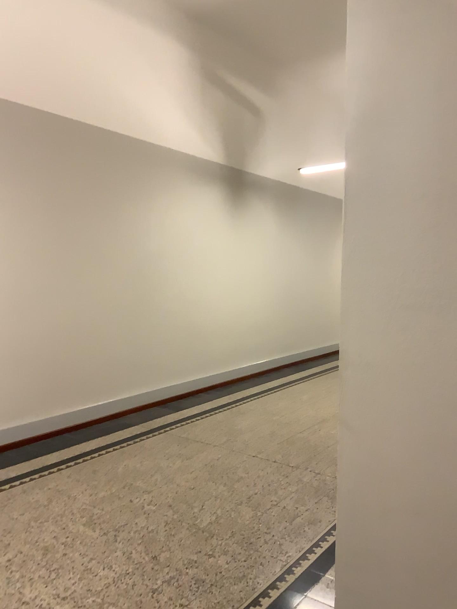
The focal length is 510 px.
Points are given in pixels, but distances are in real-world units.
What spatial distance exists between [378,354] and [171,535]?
205cm

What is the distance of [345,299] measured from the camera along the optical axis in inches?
60.9

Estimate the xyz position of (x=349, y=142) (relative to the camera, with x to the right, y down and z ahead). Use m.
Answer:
(0.37, -0.47, 1.53)

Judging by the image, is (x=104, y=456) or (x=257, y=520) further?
(x=104, y=456)

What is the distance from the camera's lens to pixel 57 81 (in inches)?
185

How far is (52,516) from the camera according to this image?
10.3 ft

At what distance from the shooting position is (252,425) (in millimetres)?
4996

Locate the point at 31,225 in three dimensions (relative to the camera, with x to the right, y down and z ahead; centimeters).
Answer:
(-175, -64, 452)

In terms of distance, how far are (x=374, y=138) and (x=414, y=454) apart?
35.7 inches

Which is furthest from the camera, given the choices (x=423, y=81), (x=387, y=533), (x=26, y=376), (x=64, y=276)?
(x=64, y=276)

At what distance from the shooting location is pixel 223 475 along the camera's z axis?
12.5 ft

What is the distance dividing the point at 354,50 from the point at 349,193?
1.38ft

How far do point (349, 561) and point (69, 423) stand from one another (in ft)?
12.6

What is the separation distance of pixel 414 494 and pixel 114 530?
212cm

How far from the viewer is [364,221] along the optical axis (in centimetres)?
150

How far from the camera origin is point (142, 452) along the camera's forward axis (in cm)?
426

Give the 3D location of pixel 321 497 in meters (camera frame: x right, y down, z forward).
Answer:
(0.64, 1.36, 3.47)

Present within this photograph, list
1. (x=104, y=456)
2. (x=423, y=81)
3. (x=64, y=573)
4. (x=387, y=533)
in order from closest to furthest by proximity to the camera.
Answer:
(x=423, y=81) → (x=387, y=533) → (x=64, y=573) → (x=104, y=456)

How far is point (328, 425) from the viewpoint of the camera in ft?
16.4

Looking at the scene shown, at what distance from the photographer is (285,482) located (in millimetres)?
3688

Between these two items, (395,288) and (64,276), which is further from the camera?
(64,276)

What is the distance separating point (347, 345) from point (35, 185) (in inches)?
151
